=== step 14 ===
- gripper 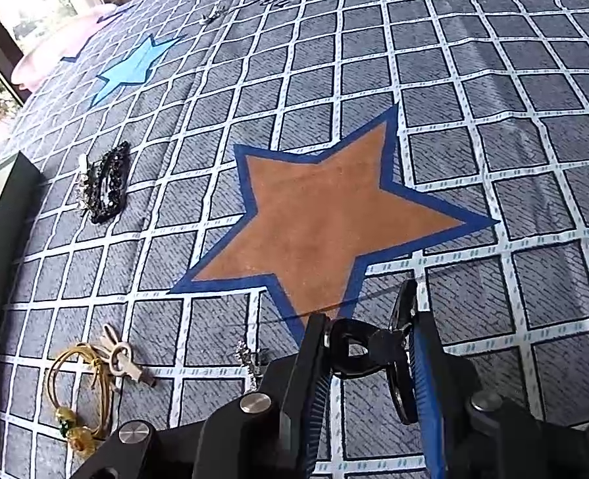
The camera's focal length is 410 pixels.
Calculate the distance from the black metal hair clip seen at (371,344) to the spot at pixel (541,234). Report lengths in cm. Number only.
10.1
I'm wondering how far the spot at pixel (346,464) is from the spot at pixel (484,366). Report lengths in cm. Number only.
6.7
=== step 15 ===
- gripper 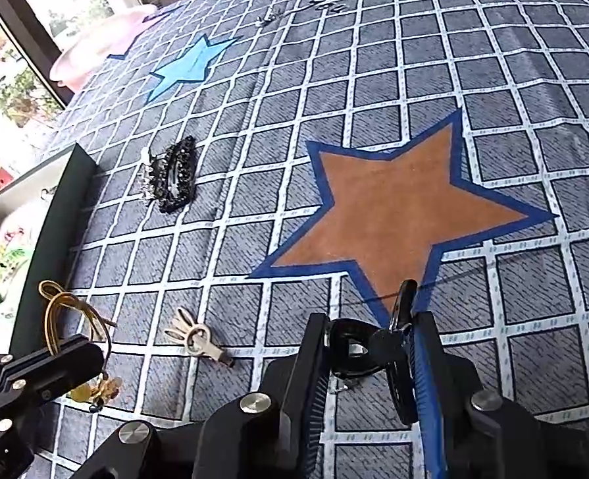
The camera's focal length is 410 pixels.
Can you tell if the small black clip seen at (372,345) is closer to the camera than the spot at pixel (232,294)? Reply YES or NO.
YES
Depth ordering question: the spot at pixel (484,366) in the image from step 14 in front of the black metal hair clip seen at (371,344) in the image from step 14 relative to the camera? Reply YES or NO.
NO
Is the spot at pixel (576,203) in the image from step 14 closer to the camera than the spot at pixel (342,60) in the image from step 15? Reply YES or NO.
YES
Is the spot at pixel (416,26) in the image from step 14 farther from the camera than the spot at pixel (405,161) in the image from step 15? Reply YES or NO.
YES
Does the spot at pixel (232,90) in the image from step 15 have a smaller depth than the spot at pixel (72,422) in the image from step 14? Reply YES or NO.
NO
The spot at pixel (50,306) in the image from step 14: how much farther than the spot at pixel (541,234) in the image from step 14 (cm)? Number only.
9.1
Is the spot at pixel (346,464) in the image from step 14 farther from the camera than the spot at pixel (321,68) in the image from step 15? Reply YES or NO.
NO
